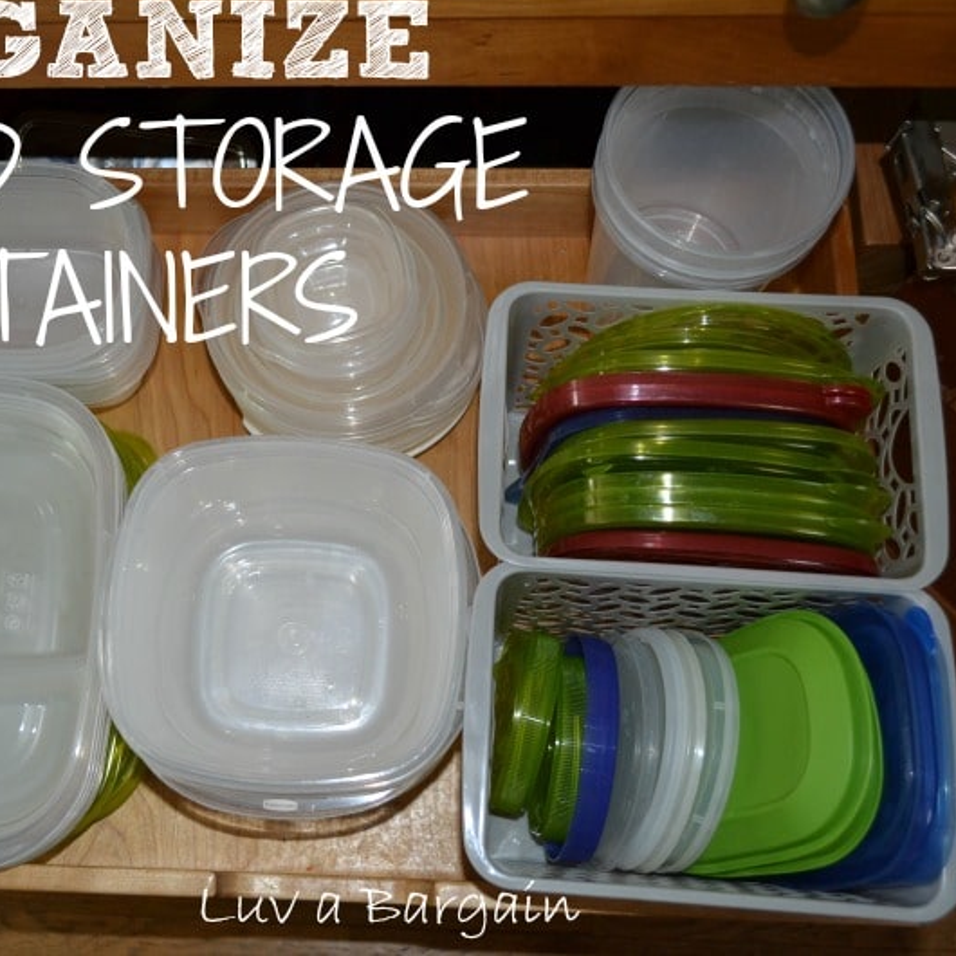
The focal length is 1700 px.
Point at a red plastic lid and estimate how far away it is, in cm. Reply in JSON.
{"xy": [693, 394], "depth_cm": 78.4}
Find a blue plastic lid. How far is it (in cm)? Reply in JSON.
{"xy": [904, 754], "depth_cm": 76.8}
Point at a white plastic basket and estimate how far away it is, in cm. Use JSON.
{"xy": [668, 612], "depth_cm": 84.9}
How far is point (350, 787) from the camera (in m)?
0.818
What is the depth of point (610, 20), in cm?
73.9
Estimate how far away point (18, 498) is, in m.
0.955
